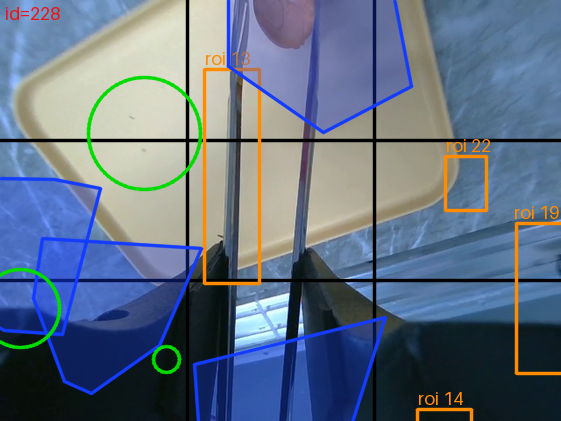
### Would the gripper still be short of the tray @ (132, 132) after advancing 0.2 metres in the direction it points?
no

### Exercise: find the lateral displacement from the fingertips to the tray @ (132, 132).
left: 0.117 metres

